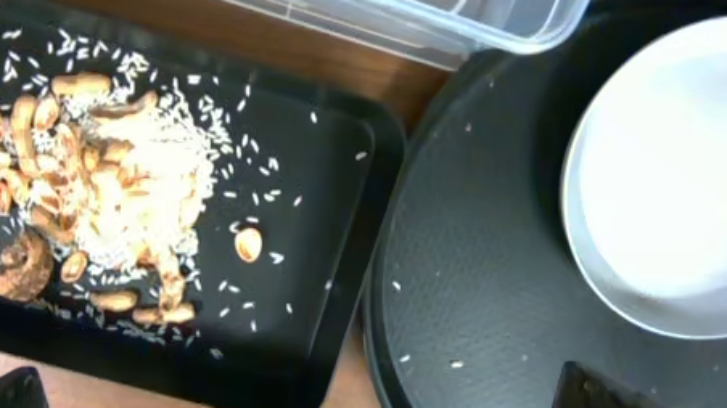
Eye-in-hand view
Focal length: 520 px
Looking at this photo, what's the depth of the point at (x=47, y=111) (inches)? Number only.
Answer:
11.0
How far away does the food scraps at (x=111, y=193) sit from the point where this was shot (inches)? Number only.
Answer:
11.3
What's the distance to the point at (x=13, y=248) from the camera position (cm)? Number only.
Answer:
27.2
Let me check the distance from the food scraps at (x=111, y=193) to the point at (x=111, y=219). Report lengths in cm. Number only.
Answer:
1.6
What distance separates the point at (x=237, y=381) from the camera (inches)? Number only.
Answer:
12.4
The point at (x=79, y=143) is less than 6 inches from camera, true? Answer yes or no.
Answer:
No.
